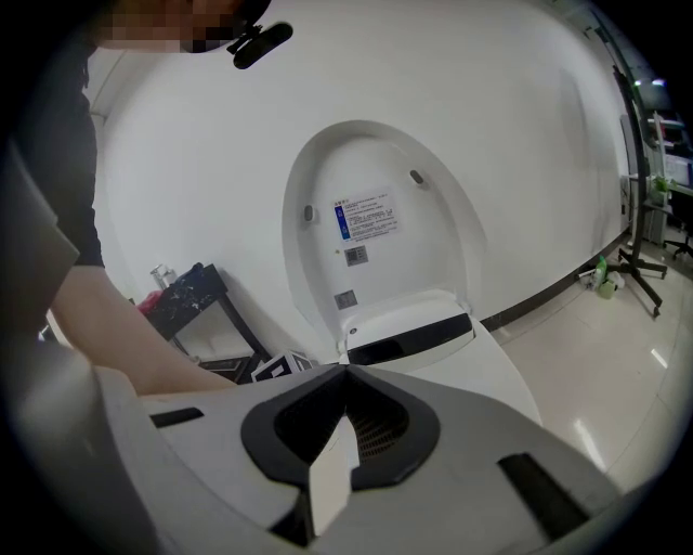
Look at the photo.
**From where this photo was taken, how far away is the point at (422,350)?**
32.5 cm

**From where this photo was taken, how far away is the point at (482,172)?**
44.5 cm

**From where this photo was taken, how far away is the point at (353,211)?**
35.8 cm

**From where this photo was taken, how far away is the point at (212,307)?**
65.1 cm

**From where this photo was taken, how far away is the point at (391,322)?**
39.6 cm

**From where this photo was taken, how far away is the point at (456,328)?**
32.3 cm

